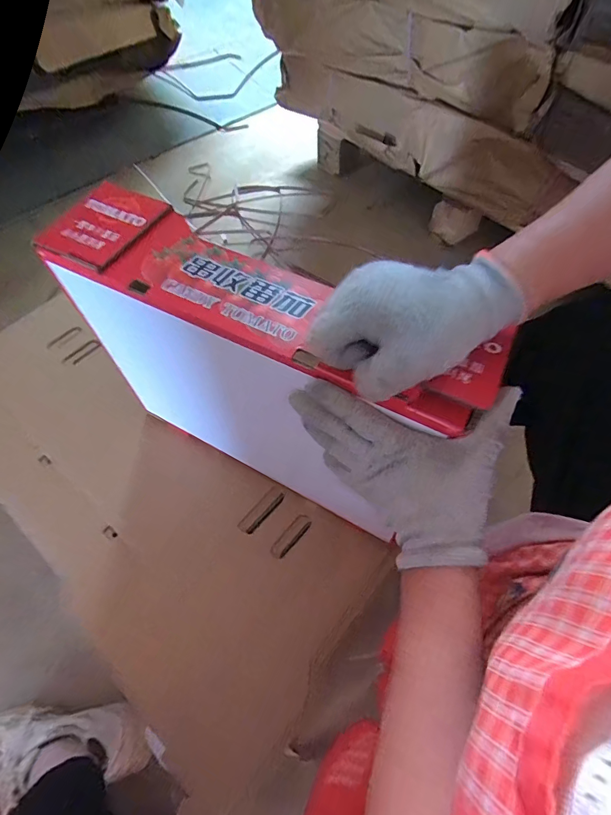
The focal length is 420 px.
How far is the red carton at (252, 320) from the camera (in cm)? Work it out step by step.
Opposite edges: (33, 241), (487, 405)
Real size ≈ 50.3 cm
Size in pixels = √((487 - 33)² + (405 - 241)²) = 483 px
Depth = focal length · real size / size in pixels = 420 · 50.3 / 483 = 43.7 cm
